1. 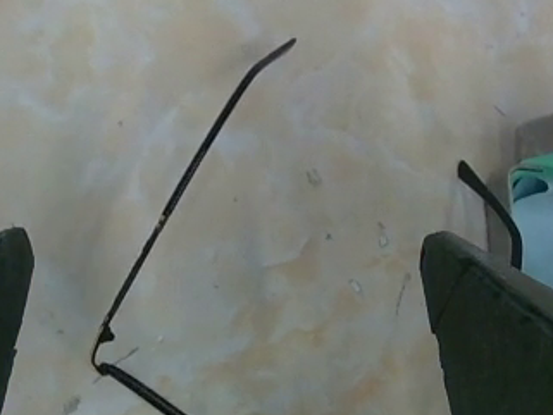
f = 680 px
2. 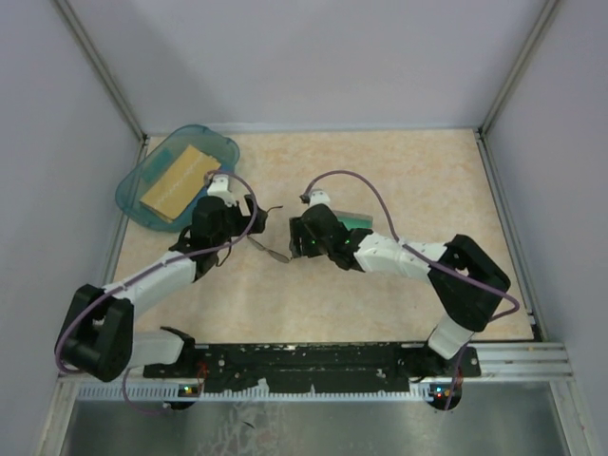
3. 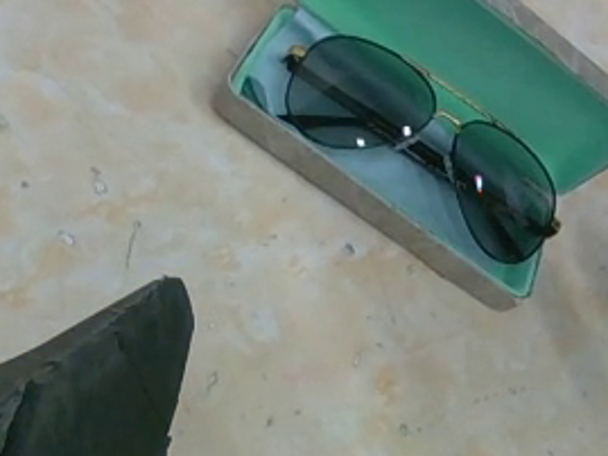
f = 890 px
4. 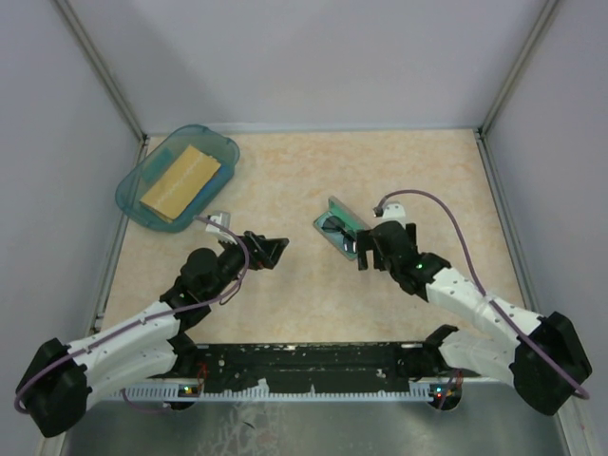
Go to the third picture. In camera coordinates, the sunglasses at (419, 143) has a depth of 0.391 m.
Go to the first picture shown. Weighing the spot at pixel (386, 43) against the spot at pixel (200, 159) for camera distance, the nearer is the spot at pixel (200, 159).
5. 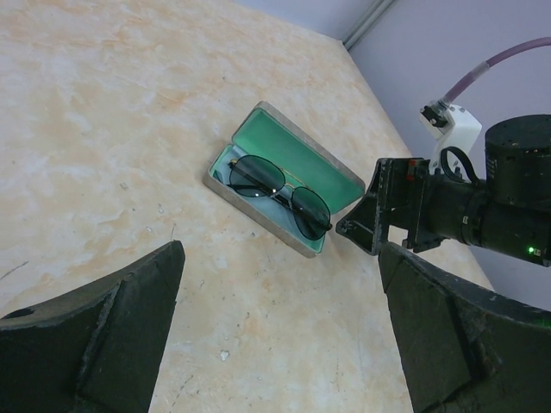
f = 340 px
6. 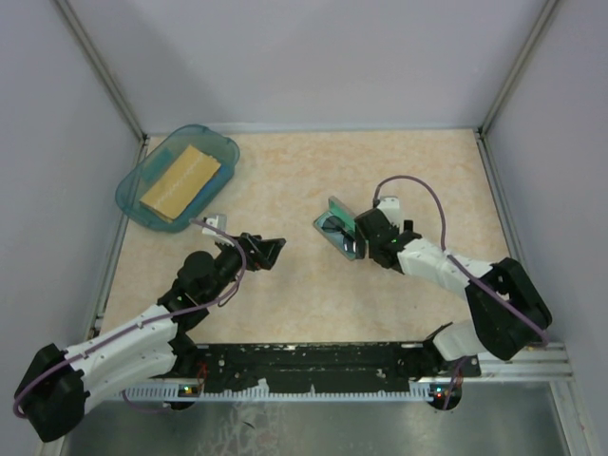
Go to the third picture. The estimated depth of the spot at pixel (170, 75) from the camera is 0.360 m.
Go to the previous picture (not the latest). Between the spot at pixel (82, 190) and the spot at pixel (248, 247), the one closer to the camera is the spot at pixel (82, 190).
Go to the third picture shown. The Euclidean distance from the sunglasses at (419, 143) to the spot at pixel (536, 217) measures 0.064 m.
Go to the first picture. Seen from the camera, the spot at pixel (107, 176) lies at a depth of 0.250 m.
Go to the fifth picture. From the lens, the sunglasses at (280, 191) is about 0.405 m away.
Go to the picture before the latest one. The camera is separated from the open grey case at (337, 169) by 0.379 m.
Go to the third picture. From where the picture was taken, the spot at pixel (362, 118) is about 0.381 m away.
